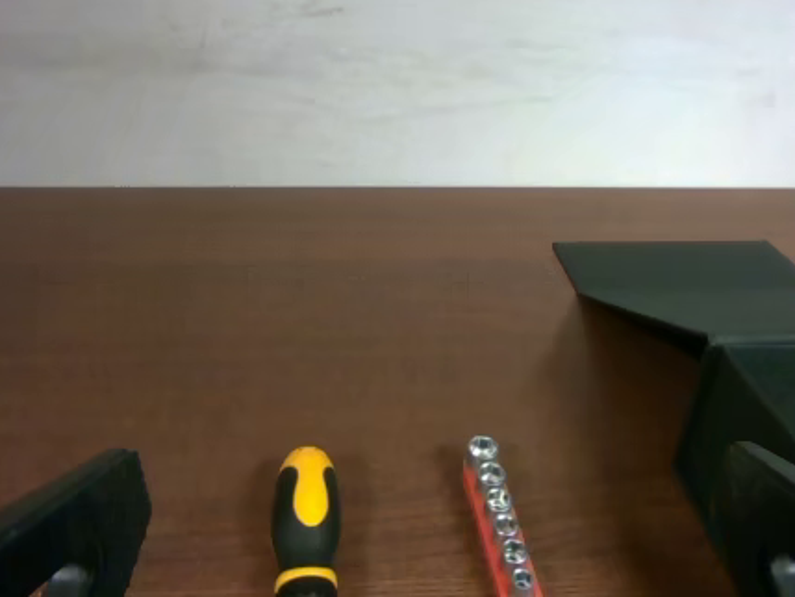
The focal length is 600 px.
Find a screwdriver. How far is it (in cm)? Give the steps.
Position in the image: (304, 531)
Edge pixels: (273, 521), (340, 521)
Span in the image = 340 - 273 = 67 px
Real span ≈ 2.8 cm
Distance from the camera = focal length * real span / span in the image = 600 * 2.8 / 67 = 25.1 cm
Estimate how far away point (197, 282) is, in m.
0.450
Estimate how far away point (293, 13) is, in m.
0.528
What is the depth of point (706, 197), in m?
0.639
